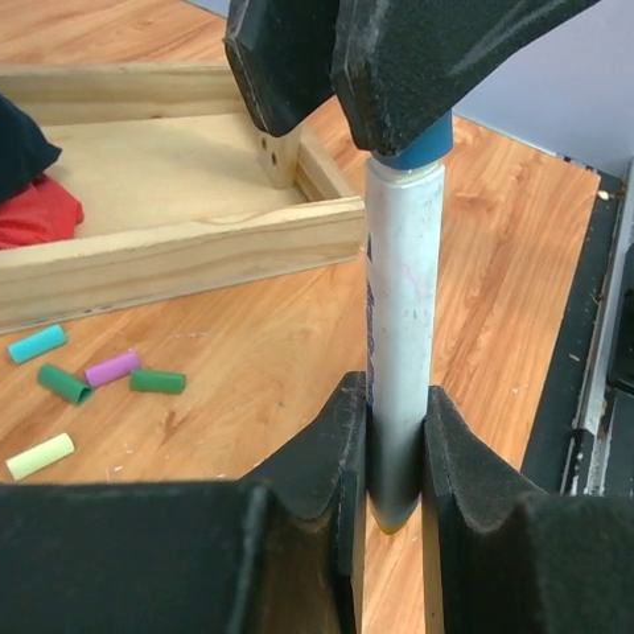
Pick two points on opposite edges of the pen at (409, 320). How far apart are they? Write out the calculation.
Actual size ~ 1.2 cm
Edge pixels: (367, 317), (434, 323)
Size in the image = sqrt((434 - 367)**2 + (323 - 317)**2) = 67 px
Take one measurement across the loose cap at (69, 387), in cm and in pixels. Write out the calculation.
Actual size ~ 3.1 cm
Edge pixels: (40, 369), (86, 398)
Size in the image = sqrt((86 - 40)**2 + (398 - 369)**2) = 54 px
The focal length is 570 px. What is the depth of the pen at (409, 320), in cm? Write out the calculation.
Distance = focal length * actual size / size in the image = 570 * 1.2 / 67 = 10.2 cm
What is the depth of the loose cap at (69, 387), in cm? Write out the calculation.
Distance = focal length * actual size / size in the image = 570 * 3.1 / 54 = 32.7 cm
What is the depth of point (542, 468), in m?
0.38
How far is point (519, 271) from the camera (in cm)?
51.0
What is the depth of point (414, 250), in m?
0.09
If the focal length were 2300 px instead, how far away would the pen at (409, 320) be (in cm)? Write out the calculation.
Distance = focal length * actual size / size in the image = 2300 * 1.2 / 67 = 41.2 cm
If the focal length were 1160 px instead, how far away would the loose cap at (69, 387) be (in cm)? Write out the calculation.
Distance = focal length * actual size / size in the image = 1160 * 3.1 / 54 = 66.6 cm
